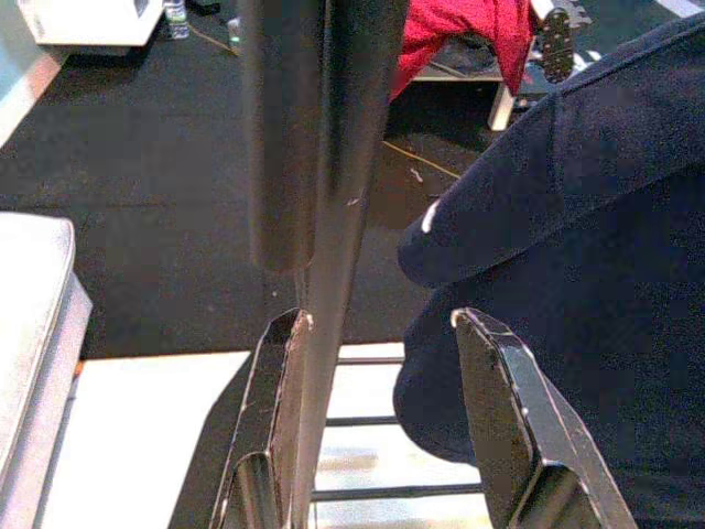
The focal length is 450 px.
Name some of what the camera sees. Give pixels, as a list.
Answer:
- post (325, 165)

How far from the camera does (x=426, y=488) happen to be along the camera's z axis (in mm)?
714

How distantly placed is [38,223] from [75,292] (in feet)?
0.411

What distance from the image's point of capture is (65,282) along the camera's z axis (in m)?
0.670

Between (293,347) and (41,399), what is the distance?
0.701 m

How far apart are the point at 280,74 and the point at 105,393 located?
944 mm

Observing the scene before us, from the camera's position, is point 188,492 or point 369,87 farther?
point 369,87

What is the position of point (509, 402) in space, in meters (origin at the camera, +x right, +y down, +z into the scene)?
(0.027, 0.024, 0.079)

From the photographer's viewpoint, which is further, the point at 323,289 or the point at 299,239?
the point at 323,289

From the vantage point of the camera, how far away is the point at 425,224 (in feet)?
1.193

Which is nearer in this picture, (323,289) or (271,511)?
(271,511)

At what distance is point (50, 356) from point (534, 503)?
76.1 cm

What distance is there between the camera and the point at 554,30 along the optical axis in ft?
3.197

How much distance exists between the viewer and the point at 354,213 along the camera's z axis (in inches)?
4.48

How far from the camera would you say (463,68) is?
4.102ft

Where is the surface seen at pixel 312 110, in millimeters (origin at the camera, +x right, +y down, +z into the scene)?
(-8, -27, 80)

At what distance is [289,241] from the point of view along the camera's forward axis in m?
0.097

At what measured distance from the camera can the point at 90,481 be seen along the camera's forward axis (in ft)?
2.465
